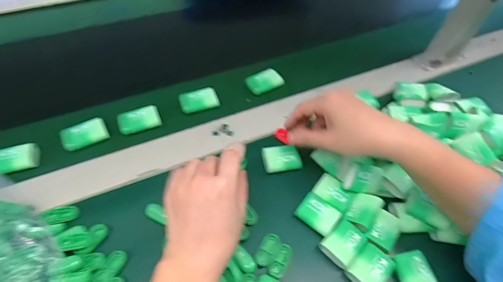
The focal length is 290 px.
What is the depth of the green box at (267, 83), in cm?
46.5
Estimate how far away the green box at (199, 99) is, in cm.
43.1
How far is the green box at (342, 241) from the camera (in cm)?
32.3
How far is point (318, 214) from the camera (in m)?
0.330
